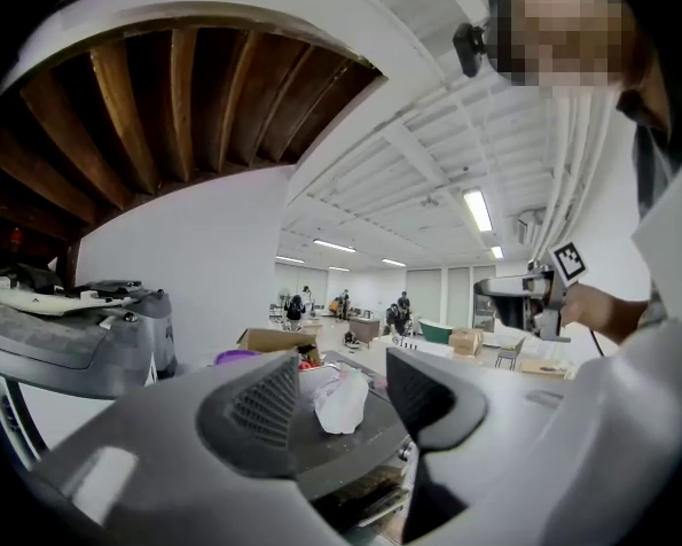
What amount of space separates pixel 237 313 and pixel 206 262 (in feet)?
1.638

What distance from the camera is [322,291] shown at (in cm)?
613.6

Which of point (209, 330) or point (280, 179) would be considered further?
point (280, 179)

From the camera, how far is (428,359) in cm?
8.7

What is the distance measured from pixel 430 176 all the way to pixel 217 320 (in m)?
2.346

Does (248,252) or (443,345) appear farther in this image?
(443,345)

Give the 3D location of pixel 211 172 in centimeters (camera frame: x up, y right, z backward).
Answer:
(81.8, -107.0, -110.0)

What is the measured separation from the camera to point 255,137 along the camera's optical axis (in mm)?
953

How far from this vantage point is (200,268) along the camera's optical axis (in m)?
1.137

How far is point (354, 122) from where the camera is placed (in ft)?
3.071

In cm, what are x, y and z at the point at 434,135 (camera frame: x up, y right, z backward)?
(120.1, 82.5, -115.1)

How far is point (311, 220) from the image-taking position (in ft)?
10.765

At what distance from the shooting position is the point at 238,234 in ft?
4.369

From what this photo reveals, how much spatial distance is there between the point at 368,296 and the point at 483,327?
3947 millimetres

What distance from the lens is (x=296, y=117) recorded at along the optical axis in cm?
93.0

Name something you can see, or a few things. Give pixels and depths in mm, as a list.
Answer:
- bag (342, 404): 399 mm

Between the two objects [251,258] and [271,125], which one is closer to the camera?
[271,125]

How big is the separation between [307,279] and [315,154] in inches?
188.80
